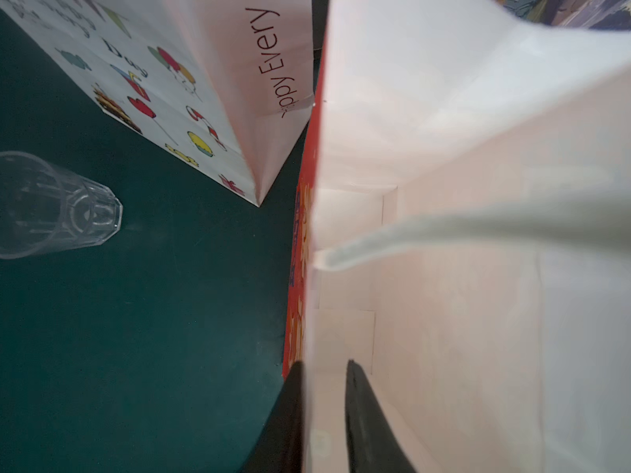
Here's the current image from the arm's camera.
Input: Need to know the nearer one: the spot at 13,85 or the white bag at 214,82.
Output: the white bag at 214,82
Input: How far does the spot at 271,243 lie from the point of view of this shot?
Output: 12.7 inches
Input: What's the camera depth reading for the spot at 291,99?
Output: 10.1 inches
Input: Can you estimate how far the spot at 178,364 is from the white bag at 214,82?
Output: 12.0 inches
